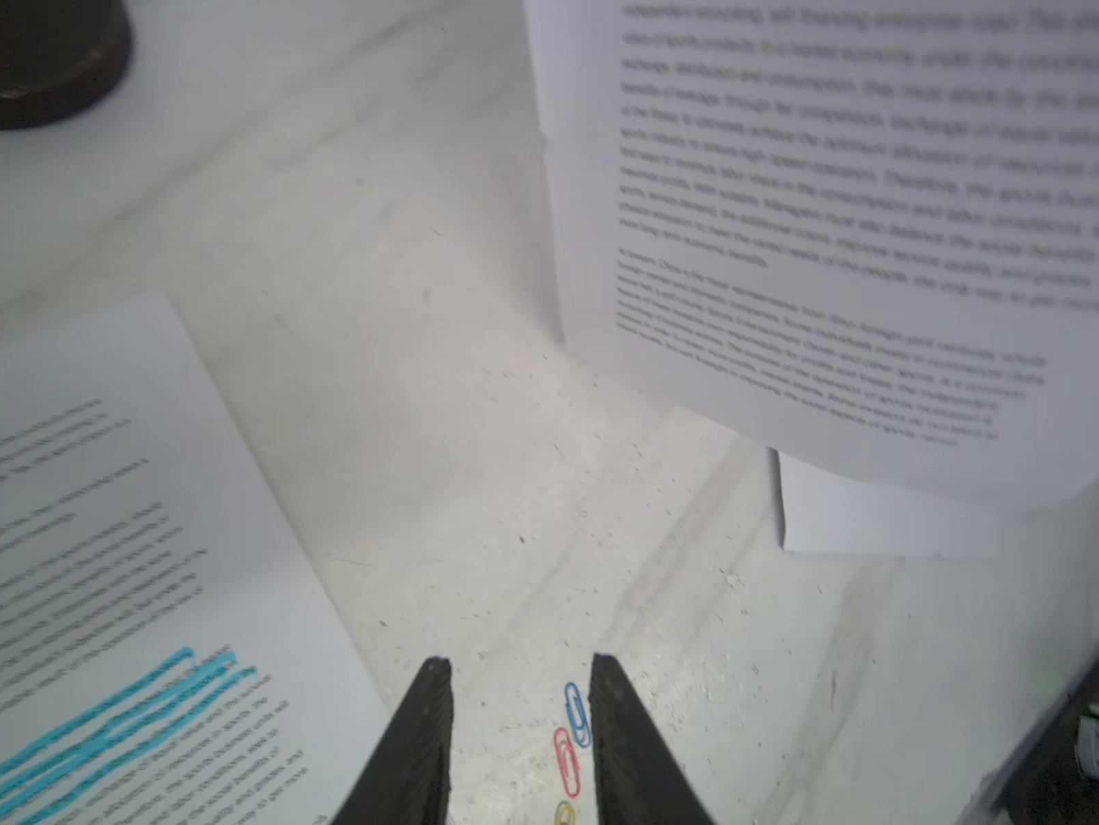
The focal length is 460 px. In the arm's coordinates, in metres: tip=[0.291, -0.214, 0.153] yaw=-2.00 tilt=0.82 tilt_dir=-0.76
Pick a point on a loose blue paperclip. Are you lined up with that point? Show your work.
Loose blue paperclip: pixel (575, 713)
Going straight down, the gripper lands at: (416, 614)
Error right in the picture ≈ 0.081 m
Error up in the picture ≈ -0.045 m
Picture right, in the arm's axes = (cos(yaw), sin(yaw)) = (cos(-2.00), sin(-2.00)) = (-0.416, -0.909)
Picture up, in the arm's axes = (-sin(yaw), cos(yaw)) = (0.909, -0.416)
Move = error right × picture right + error up × picture up = 0.081 × (-0.416, -0.909) + (-0.045) × (0.909, -0.416) = (-0.075, -0.055) m
Target = tip + move = (0.291, -0.214) + (-0.075, -0.055) = (0.216, -0.269) m
Distance to move = √((-0.075)² + (-0.055)²) = 0.093 m
Lined up (within 0.02 m)? 0.093 ≥ 0.02, so no
